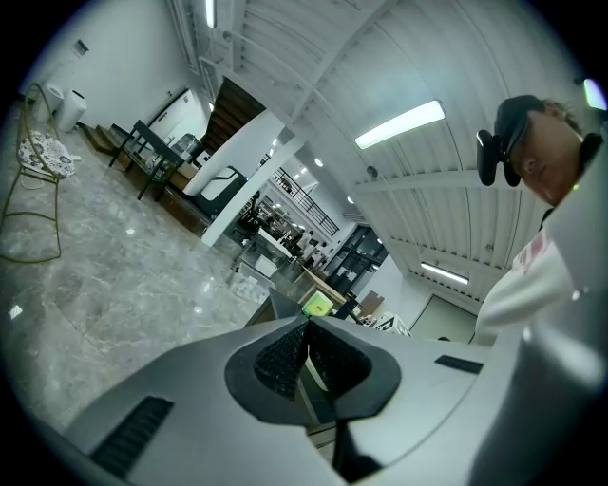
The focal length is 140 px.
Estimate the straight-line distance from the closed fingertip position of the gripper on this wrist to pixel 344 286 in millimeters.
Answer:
5151

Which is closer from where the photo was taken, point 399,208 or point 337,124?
point 337,124

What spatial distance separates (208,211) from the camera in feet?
7.61

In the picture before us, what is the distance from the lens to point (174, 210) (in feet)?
5.95

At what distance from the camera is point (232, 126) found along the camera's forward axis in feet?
8.92

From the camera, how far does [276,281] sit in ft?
9.22

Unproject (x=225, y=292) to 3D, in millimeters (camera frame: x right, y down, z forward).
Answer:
(-926, 551, 1498)

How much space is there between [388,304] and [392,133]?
15.082ft

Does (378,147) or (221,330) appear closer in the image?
(221,330)

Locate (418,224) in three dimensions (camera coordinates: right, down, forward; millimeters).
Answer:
(2245, -420, 2404)

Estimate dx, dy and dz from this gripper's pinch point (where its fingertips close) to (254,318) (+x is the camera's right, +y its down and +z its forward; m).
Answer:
(-0.216, 0.244, 0.418)

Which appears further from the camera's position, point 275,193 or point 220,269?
point 275,193

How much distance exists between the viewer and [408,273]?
13.430 ft

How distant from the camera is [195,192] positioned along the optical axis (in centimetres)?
218.5

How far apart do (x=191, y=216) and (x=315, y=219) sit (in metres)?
4.42

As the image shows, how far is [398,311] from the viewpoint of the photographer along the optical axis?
374.3 centimetres

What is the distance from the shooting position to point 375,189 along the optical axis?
2.35 metres

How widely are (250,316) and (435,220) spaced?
3.19 m

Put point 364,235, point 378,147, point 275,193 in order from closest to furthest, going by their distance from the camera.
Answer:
point 378,147 → point 364,235 → point 275,193

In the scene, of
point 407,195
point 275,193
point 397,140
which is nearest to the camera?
point 397,140

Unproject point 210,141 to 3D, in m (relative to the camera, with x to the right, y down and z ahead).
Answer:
(-2.649, -2.904, 3.050)

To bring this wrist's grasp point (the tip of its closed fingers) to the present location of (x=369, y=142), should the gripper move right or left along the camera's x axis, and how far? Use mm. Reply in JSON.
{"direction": "right", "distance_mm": 790}

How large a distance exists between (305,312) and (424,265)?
3500 millimetres

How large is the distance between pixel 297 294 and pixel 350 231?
12.131 ft

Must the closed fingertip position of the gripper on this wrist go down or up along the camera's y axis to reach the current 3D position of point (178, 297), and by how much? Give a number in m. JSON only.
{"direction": "down", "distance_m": 0.368}

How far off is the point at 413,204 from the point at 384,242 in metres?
1.62

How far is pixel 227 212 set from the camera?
2144 millimetres
